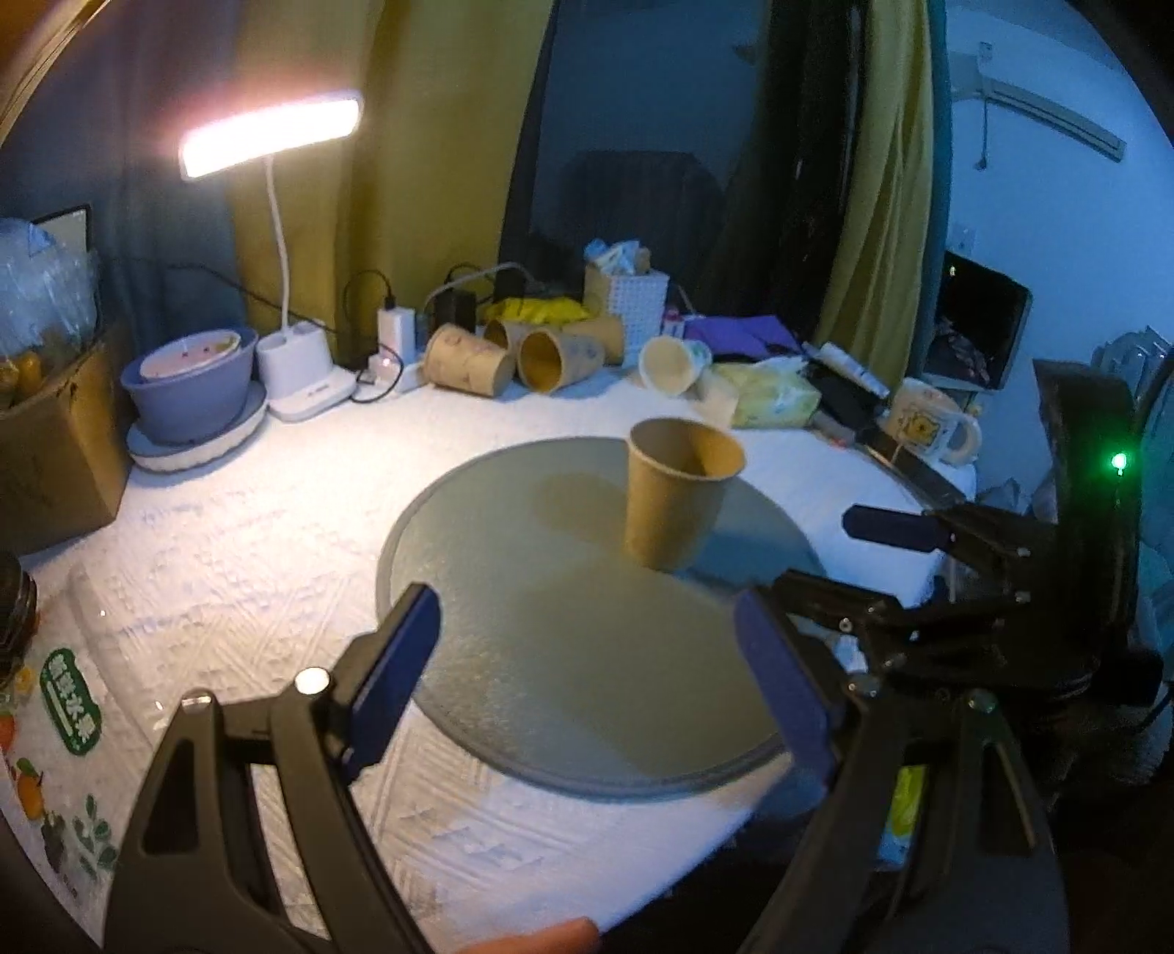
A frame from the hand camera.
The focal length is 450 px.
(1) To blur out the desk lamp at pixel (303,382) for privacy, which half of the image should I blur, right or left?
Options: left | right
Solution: left
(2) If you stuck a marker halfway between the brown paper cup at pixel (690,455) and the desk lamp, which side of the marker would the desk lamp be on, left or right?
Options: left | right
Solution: left
